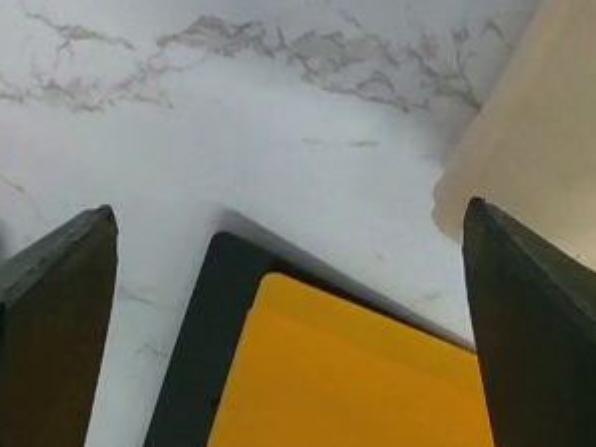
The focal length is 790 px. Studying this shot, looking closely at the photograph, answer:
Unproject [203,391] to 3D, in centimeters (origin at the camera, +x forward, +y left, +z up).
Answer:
(27.3, 3.2, -5.6)

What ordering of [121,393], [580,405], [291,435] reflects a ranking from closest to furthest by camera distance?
[580,405], [291,435], [121,393]

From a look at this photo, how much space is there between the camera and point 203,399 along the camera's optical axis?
0.28 meters

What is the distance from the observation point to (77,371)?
0.12 metres

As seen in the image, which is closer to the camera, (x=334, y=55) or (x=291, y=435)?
(x=334, y=55)

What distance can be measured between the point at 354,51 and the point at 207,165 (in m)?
0.06

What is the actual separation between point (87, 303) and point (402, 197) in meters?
0.10

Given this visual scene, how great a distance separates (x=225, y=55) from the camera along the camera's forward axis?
204 millimetres

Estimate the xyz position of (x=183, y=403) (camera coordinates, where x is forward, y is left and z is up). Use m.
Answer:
(0.281, 0.040, -0.062)

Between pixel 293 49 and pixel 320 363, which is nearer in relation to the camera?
pixel 293 49

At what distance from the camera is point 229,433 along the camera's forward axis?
0.28 metres

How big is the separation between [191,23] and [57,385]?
116 mm

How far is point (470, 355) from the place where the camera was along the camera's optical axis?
22.4 centimetres

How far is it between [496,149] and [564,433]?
0.290ft

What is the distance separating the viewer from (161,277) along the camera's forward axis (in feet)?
0.89

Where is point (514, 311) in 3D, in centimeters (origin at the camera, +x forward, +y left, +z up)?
(11.9, -3.2, -1.3)

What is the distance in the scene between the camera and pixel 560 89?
165mm

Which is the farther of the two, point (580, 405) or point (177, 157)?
point (177, 157)

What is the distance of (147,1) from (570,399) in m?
0.15

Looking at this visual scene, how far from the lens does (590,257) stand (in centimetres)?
18.7

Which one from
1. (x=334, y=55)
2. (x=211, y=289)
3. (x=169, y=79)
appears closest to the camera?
(x=334, y=55)

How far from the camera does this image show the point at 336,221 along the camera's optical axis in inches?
8.71

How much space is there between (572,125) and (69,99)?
14.9 centimetres
